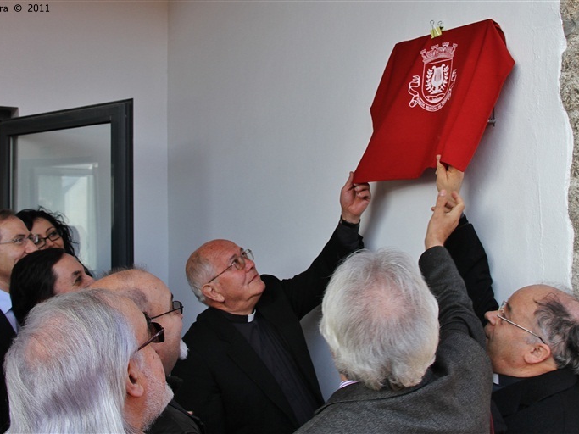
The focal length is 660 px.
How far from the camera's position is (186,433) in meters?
1.47

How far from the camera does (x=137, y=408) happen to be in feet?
4.23

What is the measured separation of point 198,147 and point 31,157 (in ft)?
3.09

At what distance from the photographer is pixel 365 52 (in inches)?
101

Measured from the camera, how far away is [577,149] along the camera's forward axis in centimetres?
176

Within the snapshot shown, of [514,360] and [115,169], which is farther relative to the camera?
[115,169]

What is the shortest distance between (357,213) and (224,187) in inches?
52.8

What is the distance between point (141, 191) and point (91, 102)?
2.12 ft

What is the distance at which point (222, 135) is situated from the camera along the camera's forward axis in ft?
11.9

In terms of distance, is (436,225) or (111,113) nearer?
(436,225)

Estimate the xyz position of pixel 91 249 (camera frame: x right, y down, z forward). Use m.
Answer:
(-1.13, 0.19, 3.74)

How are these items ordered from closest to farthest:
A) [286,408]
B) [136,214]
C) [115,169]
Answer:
1. [286,408]
2. [115,169]
3. [136,214]

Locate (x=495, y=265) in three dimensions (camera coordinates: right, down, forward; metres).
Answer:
(0.62, 0.15, 2.02)

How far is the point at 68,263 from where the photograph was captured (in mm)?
2446

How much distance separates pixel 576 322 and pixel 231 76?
7.69ft

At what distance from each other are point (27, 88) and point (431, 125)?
286 cm

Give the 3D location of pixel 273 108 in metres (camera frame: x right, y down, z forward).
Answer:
(-0.08, -0.51, 3.15)

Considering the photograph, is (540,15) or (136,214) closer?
(540,15)

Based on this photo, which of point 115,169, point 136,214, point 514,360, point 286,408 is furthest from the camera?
point 136,214

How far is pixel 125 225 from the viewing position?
10.4 feet

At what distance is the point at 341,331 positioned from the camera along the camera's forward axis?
1.45 meters

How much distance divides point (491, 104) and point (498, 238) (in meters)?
0.40

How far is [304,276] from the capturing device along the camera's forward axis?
2.69 metres
